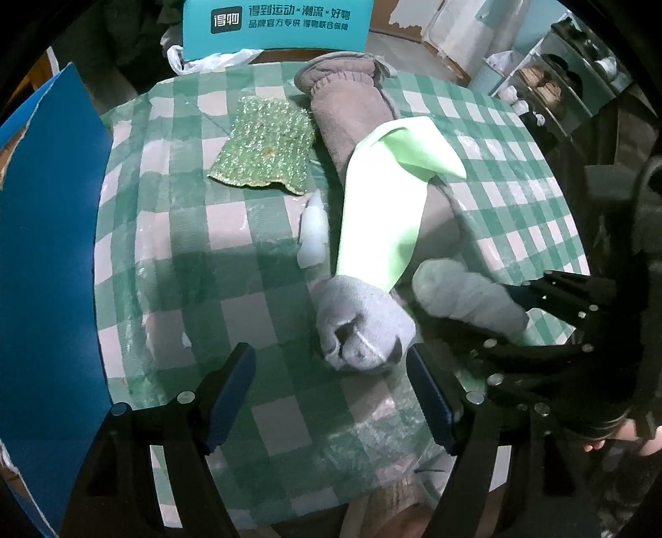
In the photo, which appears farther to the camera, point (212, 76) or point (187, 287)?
point (212, 76)

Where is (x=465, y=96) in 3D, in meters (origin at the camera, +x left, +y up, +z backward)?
(-0.211, 0.284, -0.275)

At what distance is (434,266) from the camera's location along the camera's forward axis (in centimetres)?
15.7

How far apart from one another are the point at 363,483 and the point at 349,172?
0.20m

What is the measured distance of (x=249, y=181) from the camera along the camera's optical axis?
170 mm

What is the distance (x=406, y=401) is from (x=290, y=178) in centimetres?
18.1

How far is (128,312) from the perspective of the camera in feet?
0.41

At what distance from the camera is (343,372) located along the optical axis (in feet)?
0.52

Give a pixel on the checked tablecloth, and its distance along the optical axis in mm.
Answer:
(198, 248), 153 mm

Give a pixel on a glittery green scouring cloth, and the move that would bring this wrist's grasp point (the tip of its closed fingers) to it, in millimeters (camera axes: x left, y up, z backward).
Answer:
(265, 145), offset (51, 140, -45)

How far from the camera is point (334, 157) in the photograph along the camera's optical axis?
17.3 centimetres

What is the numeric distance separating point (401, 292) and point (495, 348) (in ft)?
0.29

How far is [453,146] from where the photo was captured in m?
0.26

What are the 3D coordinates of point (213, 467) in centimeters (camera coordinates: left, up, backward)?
(7.2, -11.7, -11.3)

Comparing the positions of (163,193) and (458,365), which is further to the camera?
(458,365)

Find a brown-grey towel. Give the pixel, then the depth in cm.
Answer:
[352,111], 16.1 cm

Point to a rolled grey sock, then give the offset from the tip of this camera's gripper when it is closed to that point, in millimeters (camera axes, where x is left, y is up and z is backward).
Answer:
(362, 323), offset (-17, 12, 3)

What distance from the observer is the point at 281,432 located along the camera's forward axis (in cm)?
13.6

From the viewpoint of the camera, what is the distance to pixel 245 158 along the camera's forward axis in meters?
0.17

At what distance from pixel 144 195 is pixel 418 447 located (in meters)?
0.27

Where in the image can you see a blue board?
[45,248]

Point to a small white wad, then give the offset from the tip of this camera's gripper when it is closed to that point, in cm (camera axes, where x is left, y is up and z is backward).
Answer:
(314, 231), offset (1.0, 6.7, -4.1)

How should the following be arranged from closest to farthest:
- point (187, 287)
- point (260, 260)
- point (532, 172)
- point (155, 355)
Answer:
point (155, 355), point (187, 287), point (260, 260), point (532, 172)
